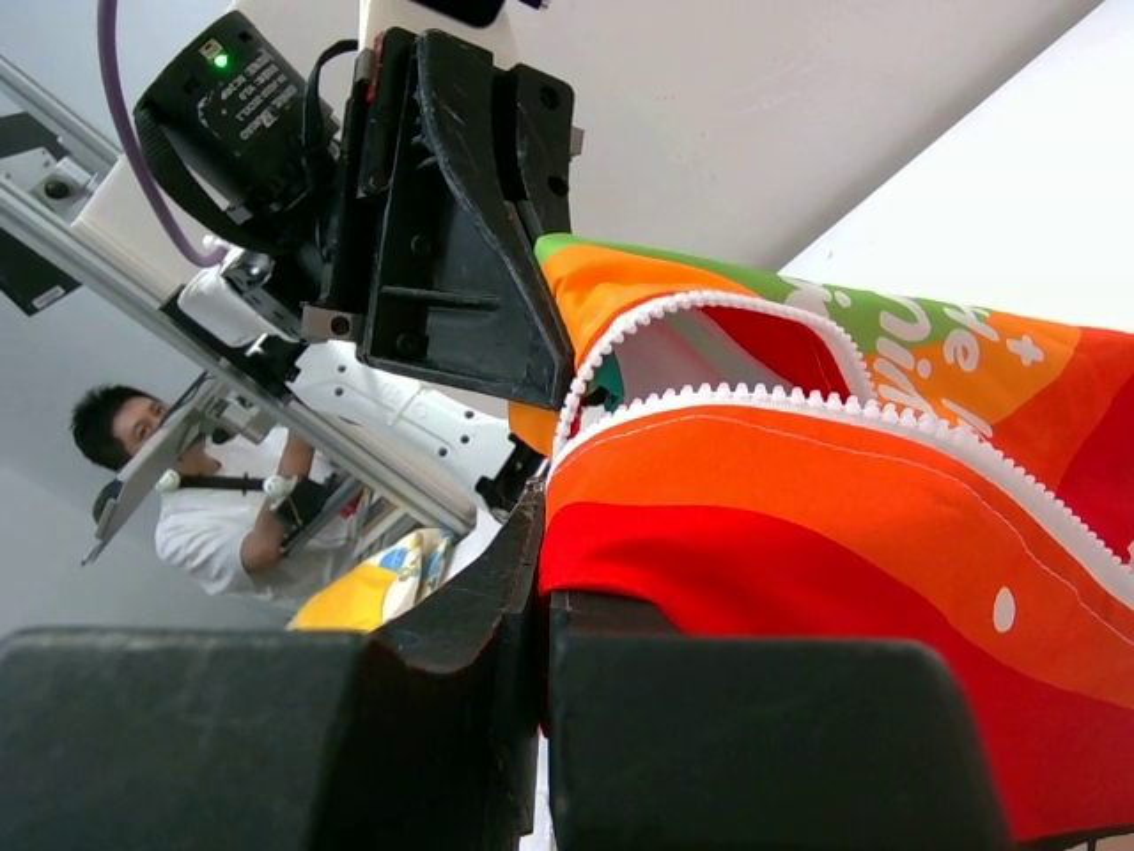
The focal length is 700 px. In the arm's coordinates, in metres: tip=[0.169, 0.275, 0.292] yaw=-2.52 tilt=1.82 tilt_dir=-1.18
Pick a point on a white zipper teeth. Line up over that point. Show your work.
White zipper teeth: pixel (959, 442)
Going straight down, the gripper lands: below the image
Gap right in the image ≈ 0.072 m
Gap up in the image ≈ -0.010 m, ignoring height (the point only appears above the landing spot because of the viewpoint)
Image right, in the arm's axes = (cos(yaw), sin(yaw)) = (cos(-2.52), sin(-2.52)) = (-0.813, -0.582)
Image up, in the arm's axes = (-sin(yaw), cos(yaw)) = (0.582, -0.813)
Move = gap right · image right + gap up · image up = 0.072 · (-0.813, -0.582) + (-0.010) · (0.582, -0.813) = (-0.064, -0.034) m
New position = tip + move = (0.169, 0.275) + (-0.064, -0.034) = (0.105, 0.241) m
Distance to move = √((-0.064)² + (-0.034)²) = 0.072 m
Lined up before the move (within 0.02 m)? 0.072 ≥ 0.02, so no
